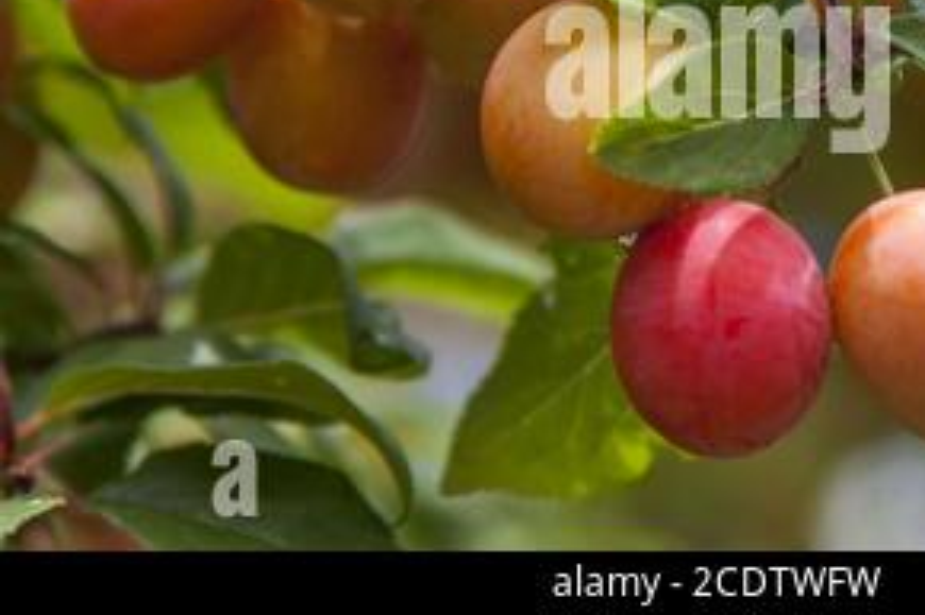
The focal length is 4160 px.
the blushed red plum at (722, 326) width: 29 millimeters
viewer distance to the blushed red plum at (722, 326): 549 millimeters
